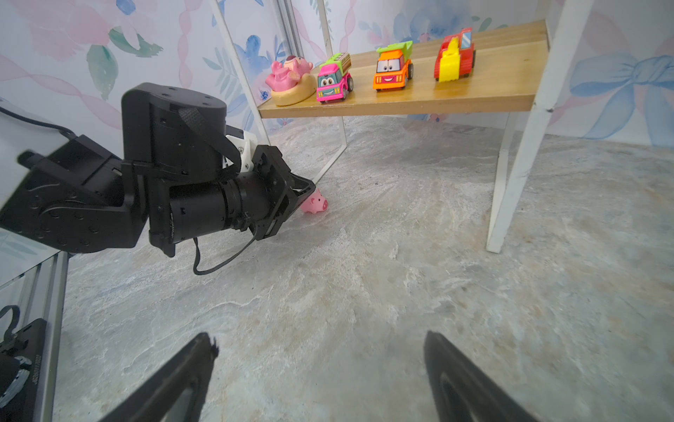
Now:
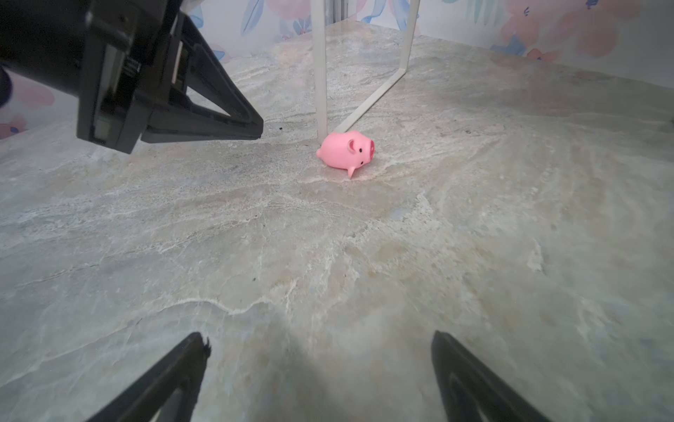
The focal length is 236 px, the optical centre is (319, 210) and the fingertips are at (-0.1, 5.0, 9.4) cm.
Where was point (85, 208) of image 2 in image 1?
[160, 269]
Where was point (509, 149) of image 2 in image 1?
[397, 191]
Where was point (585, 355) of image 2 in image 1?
[403, 292]
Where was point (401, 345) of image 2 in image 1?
[321, 304]
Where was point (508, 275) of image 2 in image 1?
[378, 263]
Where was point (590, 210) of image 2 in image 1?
[430, 220]
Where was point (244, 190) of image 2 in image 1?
[246, 243]
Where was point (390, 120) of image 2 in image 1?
[332, 183]
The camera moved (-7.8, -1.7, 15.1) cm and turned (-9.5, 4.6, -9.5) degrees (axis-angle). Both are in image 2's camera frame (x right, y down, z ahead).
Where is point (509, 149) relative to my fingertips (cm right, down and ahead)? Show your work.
Match in image 1: (397, 191)
Lens distortion: small
With the camera's turn undone = (397, 191) rotated by (9.5, -4.6, 9.5) degrees = (383, 164)
Parallax in x = 383 - 509 = -126 px
Pixels from centre = 383 - 319 = 64 px
Depth = (focal length * move right - pixels from centre * move ahead) / parallax = (236 * (-7.8) - 64 * 15.1) / (-126) = (-1840.8 - 966.4) / (-126) = -2807.2 / (-126) = 22.3 cm
Right of the camera ≈ 18.1 cm
Down from the camera ≈ -5.4 cm
Offset = (right, down, depth) - fingertips = (18.1, -5.4, 22.3) - (-0.1, 5.0, 9.4) = (18.2, -10.4, 12.9) cm
Would closing now pinch that exact spot? no
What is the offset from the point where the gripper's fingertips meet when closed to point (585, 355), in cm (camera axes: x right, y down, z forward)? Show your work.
Match in image 1: (403, 292)
Lens distortion: small
With the camera's turn undone = (403, 292) rotated by (9.5, -4.6, 9.5) degrees = (369, 259)
Parallax in x = 369 - 585 = -216 px
Pixels from centre = 369 - 319 = 50 px
Depth = (focal length * move right - pixels from centre * move ahead) / parallax = (236 * (-7.8) - 50 * 15.1) / (-216) = (-1840.8 - 755) / (-216) = -2595.8 / (-216) = 12.0 cm
Right of the camera ≈ 13.6 cm
Down from the camera ≈ 6.8 cm
Offset = (right, down, depth) - fingertips = (13.6, 6.8, 12.0) - (-0.1, 5.0, 9.4) = (13.7, 1.8, 2.6) cm
Would closing now pinch that exact spot? no
